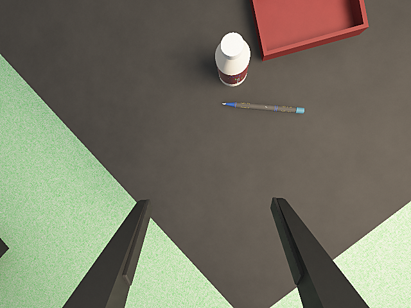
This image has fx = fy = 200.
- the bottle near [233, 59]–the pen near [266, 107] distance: 4.7 in
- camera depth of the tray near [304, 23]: 13.9 in
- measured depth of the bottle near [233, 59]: 11.0 in
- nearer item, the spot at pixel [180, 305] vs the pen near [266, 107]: the pen near [266, 107]
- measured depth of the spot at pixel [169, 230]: 16.4 in
